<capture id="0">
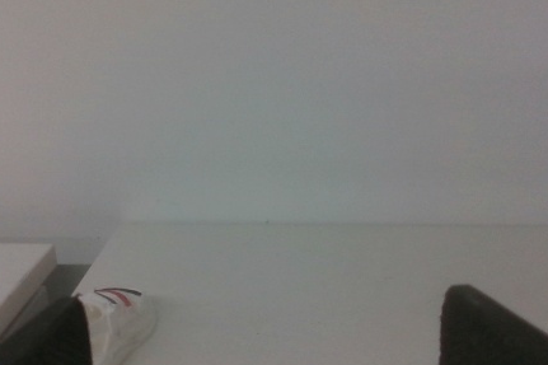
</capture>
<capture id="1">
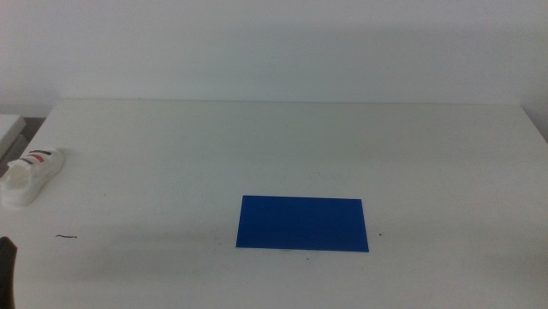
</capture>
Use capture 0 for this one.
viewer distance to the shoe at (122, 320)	0.44 meters
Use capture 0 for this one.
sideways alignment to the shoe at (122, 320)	0.10 meters left
